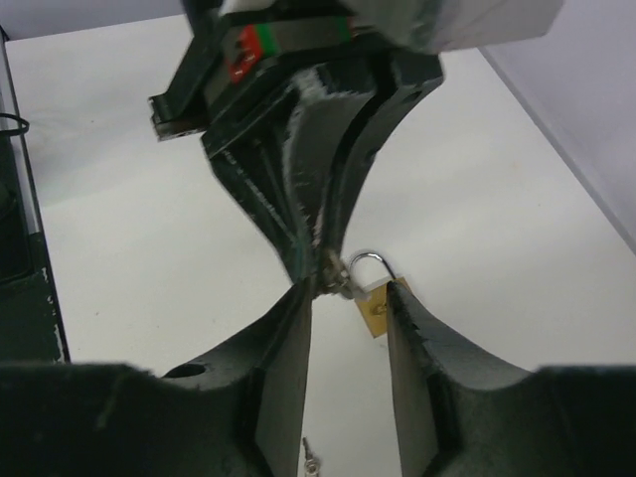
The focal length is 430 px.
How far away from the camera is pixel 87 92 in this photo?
2.012ft

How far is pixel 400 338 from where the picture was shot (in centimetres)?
11.2

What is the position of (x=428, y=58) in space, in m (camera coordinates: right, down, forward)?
(0.033, -0.054, 0.126)

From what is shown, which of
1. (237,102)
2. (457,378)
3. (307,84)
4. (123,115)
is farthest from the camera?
(123,115)

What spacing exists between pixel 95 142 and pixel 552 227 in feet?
2.05

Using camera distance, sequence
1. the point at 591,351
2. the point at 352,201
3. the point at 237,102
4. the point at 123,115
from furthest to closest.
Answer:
the point at 123,115 → the point at 591,351 → the point at 352,201 → the point at 237,102

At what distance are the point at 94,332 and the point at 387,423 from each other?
0.32m

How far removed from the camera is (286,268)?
204 mm

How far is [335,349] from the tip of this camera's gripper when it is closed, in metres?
0.35

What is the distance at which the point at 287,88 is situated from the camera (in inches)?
4.51

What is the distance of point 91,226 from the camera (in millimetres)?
526

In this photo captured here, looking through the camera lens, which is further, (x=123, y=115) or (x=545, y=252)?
(x=123, y=115)

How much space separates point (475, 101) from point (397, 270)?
0.34 m

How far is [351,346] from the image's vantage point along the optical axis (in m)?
0.48

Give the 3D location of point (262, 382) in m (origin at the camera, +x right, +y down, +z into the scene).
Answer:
(-0.009, 0.025, 0.074)

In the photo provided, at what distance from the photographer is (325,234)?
17.5 centimetres

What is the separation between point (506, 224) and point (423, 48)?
0.56 meters

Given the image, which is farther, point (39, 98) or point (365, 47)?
point (39, 98)

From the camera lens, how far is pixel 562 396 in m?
0.03

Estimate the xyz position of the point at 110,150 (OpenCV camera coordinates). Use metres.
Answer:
(-0.265, -0.113, 0.575)

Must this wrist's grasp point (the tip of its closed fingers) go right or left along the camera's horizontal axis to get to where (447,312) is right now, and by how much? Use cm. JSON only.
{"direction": "right", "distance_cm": 14.7}

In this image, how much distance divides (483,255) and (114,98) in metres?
0.54

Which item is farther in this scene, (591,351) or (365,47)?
(591,351)

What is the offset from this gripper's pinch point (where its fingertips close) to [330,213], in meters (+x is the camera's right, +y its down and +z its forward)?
(-0.005, -0.027, 0.021)

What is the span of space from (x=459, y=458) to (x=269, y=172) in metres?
0.14

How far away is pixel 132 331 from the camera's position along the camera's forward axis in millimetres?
474

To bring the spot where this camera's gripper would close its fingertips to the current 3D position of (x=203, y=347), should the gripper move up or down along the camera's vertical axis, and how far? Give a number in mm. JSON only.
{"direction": "down", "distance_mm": 100}
